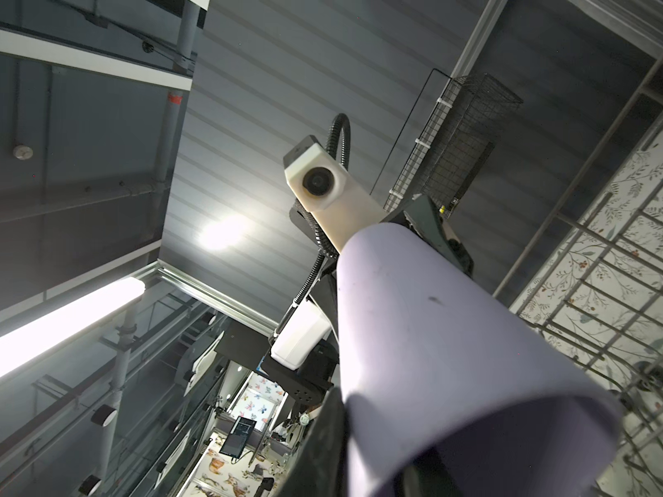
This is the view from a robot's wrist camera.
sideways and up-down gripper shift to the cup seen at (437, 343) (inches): 0.8 to the right, 1.1 up
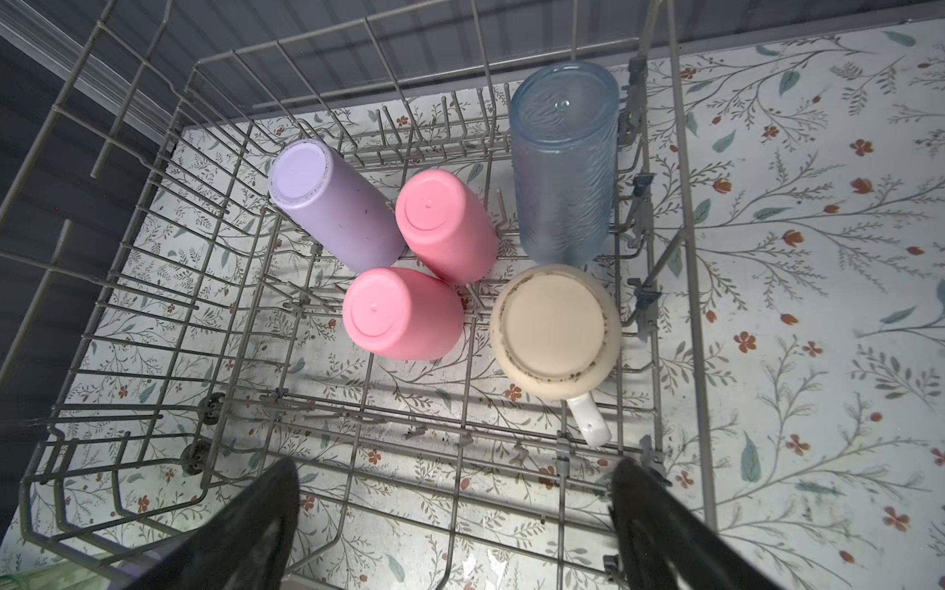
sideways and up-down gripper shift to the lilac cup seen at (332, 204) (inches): 3.9 to the left, 0.8 up
